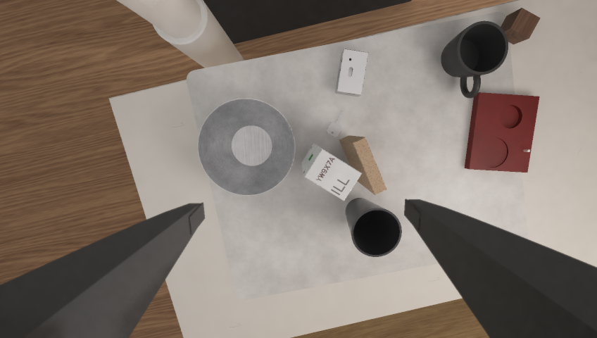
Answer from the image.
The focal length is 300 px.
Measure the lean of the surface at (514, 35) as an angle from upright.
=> 1 degree
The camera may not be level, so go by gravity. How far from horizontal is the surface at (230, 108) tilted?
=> 62 degrees
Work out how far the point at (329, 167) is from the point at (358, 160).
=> 62 millimeters
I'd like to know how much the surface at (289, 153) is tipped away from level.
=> 64 degrees
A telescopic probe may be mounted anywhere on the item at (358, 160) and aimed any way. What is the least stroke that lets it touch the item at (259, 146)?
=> 77 millimeters
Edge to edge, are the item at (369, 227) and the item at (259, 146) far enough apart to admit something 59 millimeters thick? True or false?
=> true
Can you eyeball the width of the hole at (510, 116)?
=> 39 millimeters
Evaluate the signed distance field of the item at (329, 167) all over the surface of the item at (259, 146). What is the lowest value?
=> 16 millimeters
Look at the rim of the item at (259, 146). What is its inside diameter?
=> 148 millimeters
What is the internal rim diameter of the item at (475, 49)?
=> 69 millimeters
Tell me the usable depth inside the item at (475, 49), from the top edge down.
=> 57 millimeters
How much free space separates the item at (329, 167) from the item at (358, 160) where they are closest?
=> 9 millimeters
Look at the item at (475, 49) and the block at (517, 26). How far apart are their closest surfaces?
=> 35 millimeters
